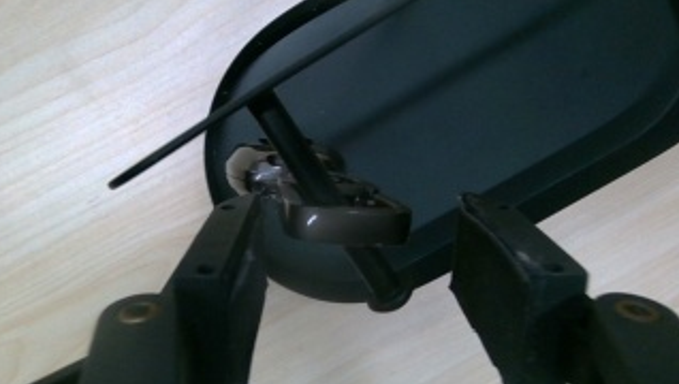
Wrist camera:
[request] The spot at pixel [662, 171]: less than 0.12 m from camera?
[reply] Nope.
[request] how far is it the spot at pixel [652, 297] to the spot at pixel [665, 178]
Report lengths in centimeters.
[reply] About 7.6 cm.
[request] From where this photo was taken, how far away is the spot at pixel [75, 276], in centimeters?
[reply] About 24.5 cm.
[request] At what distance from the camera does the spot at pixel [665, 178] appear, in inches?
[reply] About 11.2 in.
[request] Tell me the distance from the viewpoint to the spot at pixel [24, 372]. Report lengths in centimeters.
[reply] About 25.0 cm.
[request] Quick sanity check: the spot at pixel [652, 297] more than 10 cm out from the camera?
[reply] Yep.
